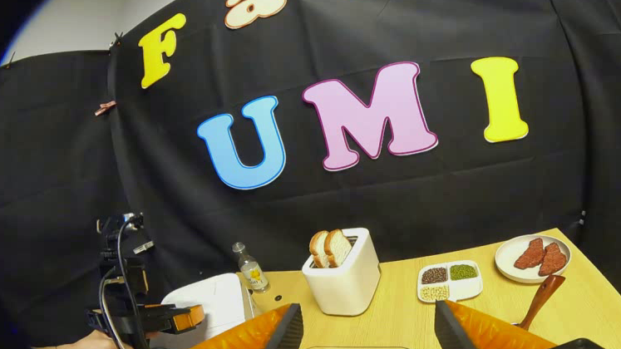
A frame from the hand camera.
what is distance of the surface at (273, 253) to the camera
Report lengths in centimeters. No need to be exact. Tell me briefly.

Roughly 96 centimetres from the viewpoint.

what is distance of the surface at (258, 273) to the camera
Report lengths in centimeters. No need to be exact. Tell me briefly.

Roughly 77 centimetres from the viewpoint.

what is distance of the surface at (229, 346) to the camera
Report lengths in centimeters. No need to be exact. Tell me briefly.

Roughly 9 centimetres from the viewpoint.

